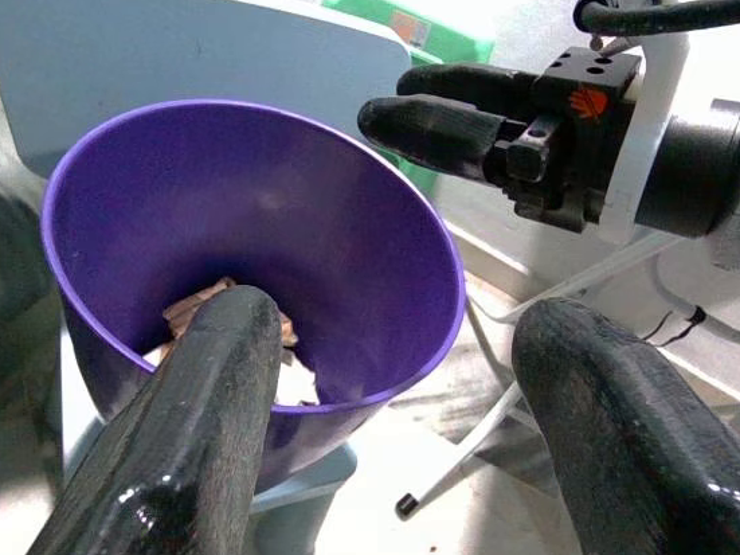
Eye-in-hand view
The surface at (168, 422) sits 6 cm from the camera.
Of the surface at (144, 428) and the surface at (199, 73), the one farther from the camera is the surface at (199, 73).
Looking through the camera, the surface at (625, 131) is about 16 cm away.
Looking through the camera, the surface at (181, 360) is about 7 cm away.
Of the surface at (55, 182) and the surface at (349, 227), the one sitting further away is the surface at (349, 227).
